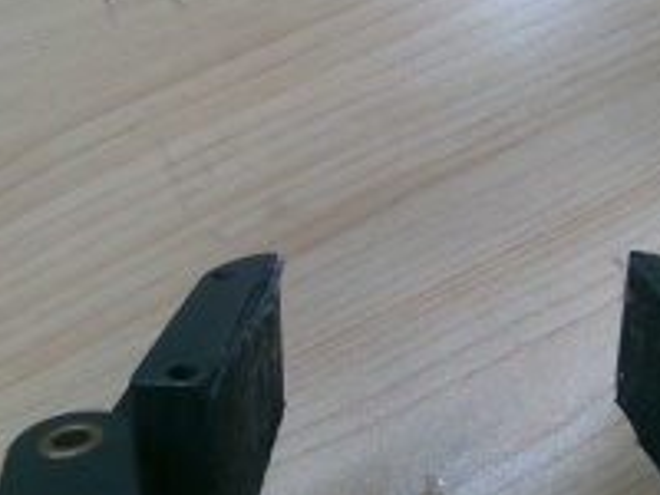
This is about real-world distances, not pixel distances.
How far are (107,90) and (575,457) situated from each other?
166mm

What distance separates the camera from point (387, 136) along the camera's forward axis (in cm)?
19.0

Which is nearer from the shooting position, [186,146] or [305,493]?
[305,493]

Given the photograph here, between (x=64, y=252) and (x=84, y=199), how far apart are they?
17mm

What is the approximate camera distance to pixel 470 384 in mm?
148

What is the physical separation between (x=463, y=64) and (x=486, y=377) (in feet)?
0.313

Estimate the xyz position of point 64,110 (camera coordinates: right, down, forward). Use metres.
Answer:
(-0.077, -0.040, 0.217)

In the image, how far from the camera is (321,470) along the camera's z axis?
14.3cm

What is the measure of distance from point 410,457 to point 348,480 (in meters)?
0.013

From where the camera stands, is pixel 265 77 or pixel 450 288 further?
pixel 265 77

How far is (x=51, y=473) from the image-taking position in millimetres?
66

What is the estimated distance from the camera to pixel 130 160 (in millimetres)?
201

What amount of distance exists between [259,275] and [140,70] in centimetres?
14.2

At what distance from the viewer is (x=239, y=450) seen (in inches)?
3.26

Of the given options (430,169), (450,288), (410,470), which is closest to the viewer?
(410,470)

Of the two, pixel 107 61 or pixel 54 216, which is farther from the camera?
pixel 107 61

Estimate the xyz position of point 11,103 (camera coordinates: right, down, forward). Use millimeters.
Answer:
(-95, -43, 222)

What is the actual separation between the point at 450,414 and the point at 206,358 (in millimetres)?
81

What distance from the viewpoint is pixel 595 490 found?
0.431ft

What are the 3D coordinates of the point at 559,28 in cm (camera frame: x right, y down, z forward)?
(6.6, -6.3, 20.3)

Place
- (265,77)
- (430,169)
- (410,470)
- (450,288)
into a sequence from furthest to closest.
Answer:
(265,77) > (430,169) > (450,288) > (410,470)

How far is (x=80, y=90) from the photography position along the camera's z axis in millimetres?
221

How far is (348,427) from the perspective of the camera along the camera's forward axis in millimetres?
147
